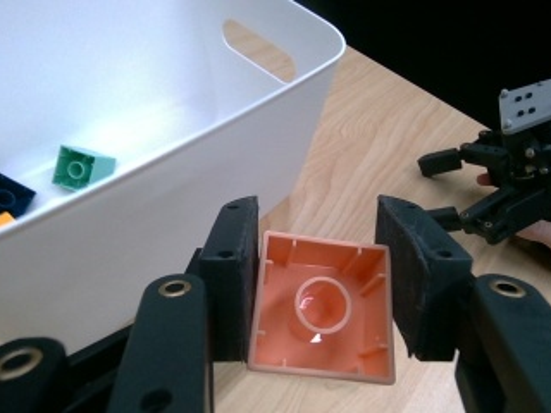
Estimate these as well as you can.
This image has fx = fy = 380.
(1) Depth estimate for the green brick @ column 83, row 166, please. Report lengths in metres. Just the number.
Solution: 0.294
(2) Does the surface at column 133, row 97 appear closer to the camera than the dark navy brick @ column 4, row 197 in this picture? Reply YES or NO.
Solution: NO
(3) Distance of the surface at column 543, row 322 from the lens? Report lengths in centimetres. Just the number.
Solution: 5.8
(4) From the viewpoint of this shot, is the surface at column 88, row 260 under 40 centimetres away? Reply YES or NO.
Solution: YES
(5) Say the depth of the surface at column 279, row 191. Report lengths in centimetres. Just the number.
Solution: 30.5
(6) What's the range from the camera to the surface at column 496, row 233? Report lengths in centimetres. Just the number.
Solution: 29.0
